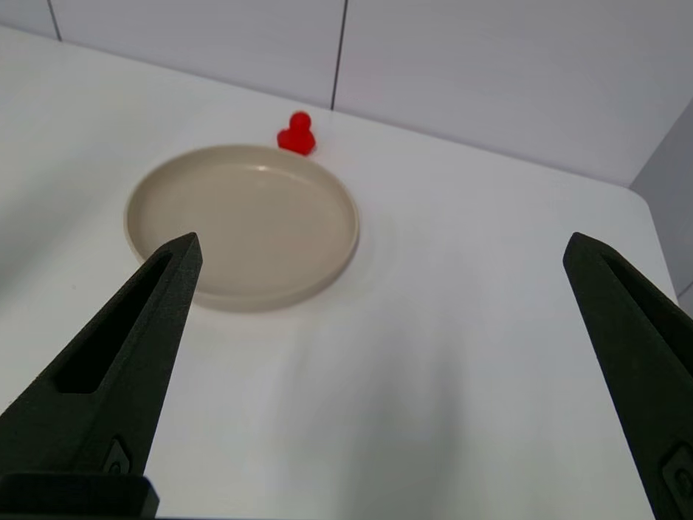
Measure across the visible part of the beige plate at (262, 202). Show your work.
Real size ≈ 20.6 cm
Edges: (126, 228), (358, 228)
Size in pixels = 358 − 126 = 232 px
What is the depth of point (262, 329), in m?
0.386
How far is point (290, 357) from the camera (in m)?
0.370
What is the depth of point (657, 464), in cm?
8.9
